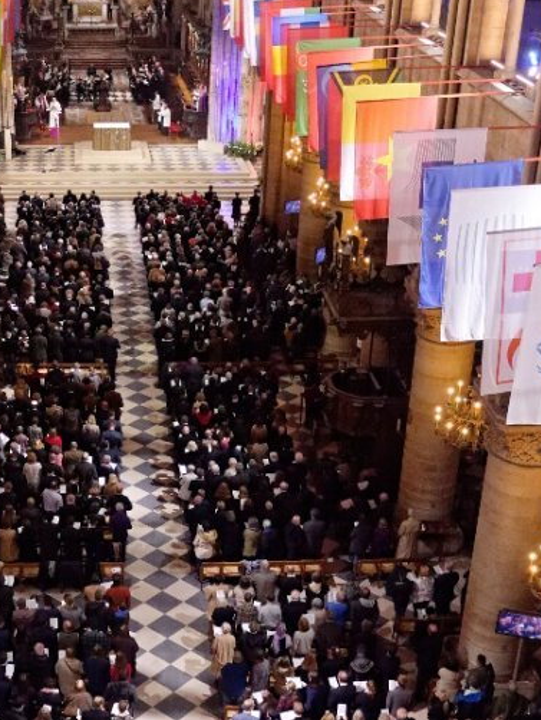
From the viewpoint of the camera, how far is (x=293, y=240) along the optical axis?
1279 inches

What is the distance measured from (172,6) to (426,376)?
45.4 m

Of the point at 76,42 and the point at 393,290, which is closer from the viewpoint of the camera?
the point at 393,290

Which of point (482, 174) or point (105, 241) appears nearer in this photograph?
point (482, 174)

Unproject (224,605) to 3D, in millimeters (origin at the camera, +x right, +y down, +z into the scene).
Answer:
(-599, 3219, 16495)

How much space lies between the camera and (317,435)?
72.1ft

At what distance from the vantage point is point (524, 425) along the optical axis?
1477 cm

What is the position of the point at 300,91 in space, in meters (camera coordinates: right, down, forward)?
(0.46, -4.44, 21.63)

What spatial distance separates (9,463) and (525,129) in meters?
8.76

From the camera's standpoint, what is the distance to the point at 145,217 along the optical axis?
111 ft

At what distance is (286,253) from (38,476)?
1320 centimetres

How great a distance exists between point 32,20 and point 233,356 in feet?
131

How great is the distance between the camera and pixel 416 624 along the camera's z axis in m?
16.9

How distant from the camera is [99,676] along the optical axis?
48.8 feet

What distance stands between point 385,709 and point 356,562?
3.30 meters

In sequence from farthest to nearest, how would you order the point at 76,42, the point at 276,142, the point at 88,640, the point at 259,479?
the point at 76,42, the point at 276,142, the point at 259,479, the point at 88,640

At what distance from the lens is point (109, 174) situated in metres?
41.4

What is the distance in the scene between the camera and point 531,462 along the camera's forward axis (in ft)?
51.0

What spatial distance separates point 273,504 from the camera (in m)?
18.7

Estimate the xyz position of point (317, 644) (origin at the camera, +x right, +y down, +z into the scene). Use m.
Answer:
(0.59, 3.56, 15.87)

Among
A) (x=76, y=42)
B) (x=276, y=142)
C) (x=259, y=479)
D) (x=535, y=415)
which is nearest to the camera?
(x=535, y=415)

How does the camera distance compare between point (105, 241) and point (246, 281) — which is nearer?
point (246, 281)

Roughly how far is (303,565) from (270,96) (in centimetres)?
1890
